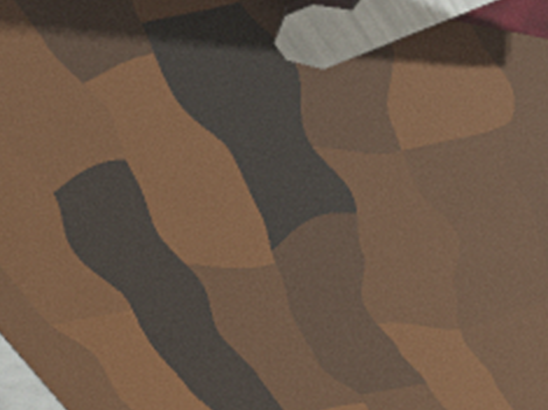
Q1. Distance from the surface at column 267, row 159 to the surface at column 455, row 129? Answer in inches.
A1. about 1.0 inches

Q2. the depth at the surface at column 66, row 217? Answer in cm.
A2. about 16.1 centimeters

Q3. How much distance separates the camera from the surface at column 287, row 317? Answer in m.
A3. about 0.175 meters

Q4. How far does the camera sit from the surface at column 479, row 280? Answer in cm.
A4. about 16.7 centimeters

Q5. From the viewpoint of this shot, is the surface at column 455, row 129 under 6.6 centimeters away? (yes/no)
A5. no

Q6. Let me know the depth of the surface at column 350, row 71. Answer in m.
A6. about 0.139 meters

